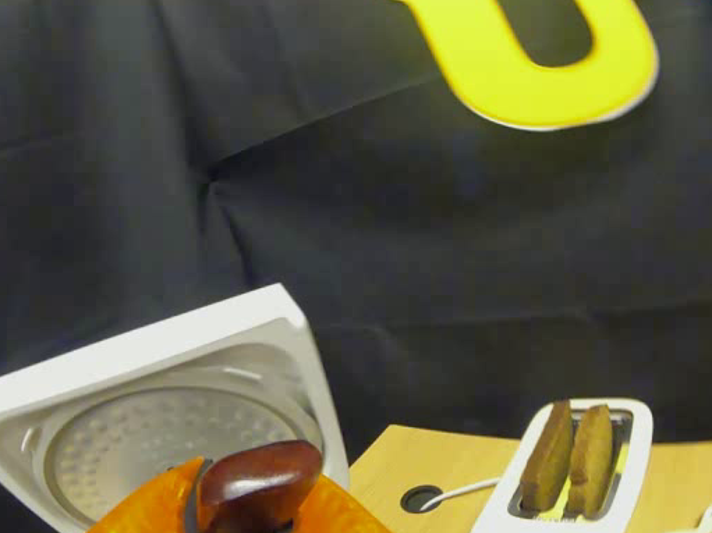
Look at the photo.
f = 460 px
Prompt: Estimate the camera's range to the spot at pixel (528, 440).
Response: 0.336 m.

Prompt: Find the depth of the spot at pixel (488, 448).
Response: 0.529 m.

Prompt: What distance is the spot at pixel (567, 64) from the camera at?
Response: 0.406 m.

